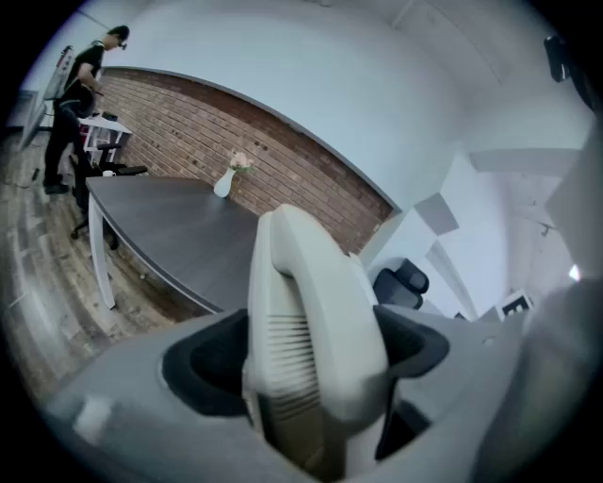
Measured point to point, the surface at (343, 174) and the surface at (200, 290) are 1.01 metres apart.
From the lens, the table at (179, 237) is about 0.36 metres away.
The camera depth at the surface at (343, 174) is 0.93 metres.
Between the surface at (280, 158) and the surface at (243, 253), the one that lies farther from the camera is the surface at (280, 158).
The table at (179, 237) and the surface at (355, 164) are 0.94 metres apart.
The distance between the camera and the surface at (355, 164) comes out to 0.79 metres.
